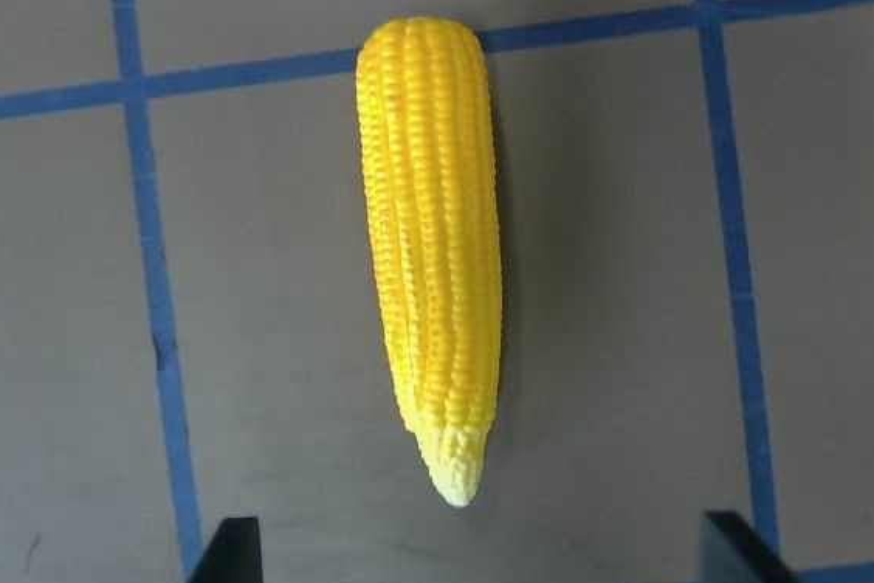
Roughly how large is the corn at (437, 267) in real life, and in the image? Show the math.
Physical size ~ 18.3 cm
Edge pixels: (415, 18), (459, 506)
Apparent size = sqrt((459 - 415)**2 + (506 - 18)**2) = 490 px
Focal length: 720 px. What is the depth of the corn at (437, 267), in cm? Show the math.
Depth = focal length * physical size / apparent size = 720 * 18.3 / 490 = 26.9 cm
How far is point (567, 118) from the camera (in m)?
0.295
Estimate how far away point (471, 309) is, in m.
0.260
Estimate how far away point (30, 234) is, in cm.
29.9
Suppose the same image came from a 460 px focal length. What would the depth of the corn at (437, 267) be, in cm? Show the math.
Depth = focal length * physical size / apparent size = 460 * 18.3 / 490 = 17.2 cm
